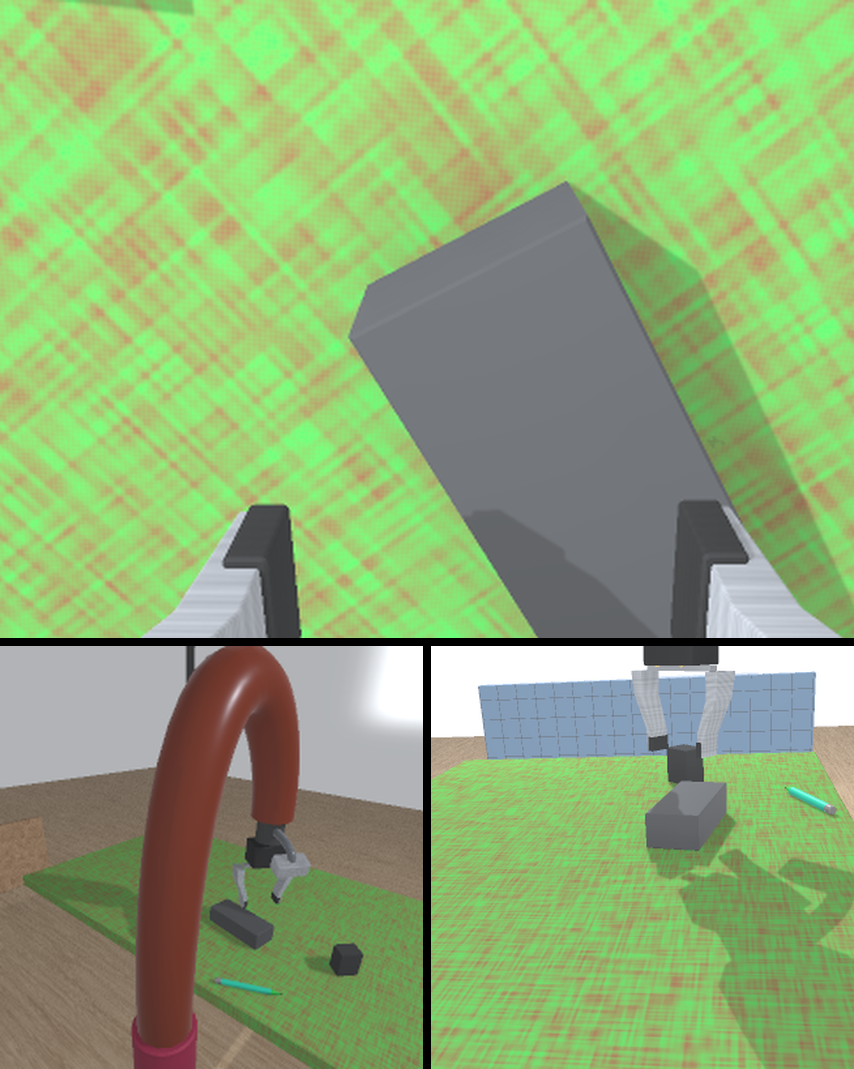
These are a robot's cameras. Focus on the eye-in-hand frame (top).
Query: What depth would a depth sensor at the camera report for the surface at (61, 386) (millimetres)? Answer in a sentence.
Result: The picture puts the surface at (61, 386) at a depth of 208 millimetres.
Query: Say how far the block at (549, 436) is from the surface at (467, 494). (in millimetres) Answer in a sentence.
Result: In the real scene, the block at (549, 436) and the surface at (467, 494) are separated by 22 millimetres, point to point.
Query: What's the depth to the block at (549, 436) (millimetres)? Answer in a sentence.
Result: In camera coordinates, the block at (549, 436) has a depth of 168 millimetres.
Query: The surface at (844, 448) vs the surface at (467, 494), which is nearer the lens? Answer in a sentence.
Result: In this photo, of the surface at (844, 448) and the surface at (467, 494), the one closer to the camera is the surface at (467, 494).
